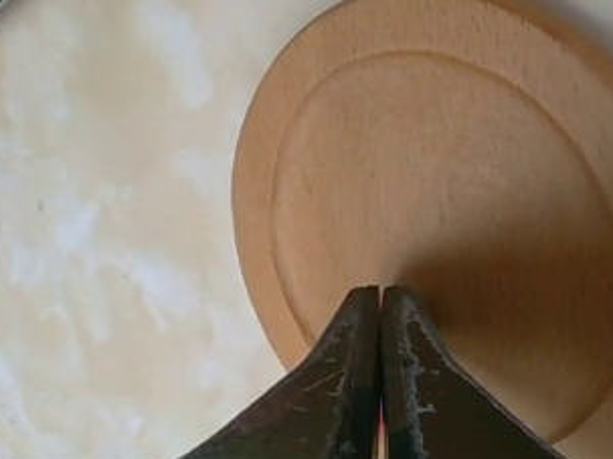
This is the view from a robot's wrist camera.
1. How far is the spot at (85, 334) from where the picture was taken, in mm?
234 mm
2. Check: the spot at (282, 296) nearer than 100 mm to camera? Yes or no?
no
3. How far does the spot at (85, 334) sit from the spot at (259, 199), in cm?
8.9 cm
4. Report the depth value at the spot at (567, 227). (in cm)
12.7 cm
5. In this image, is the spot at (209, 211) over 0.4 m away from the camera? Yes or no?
no
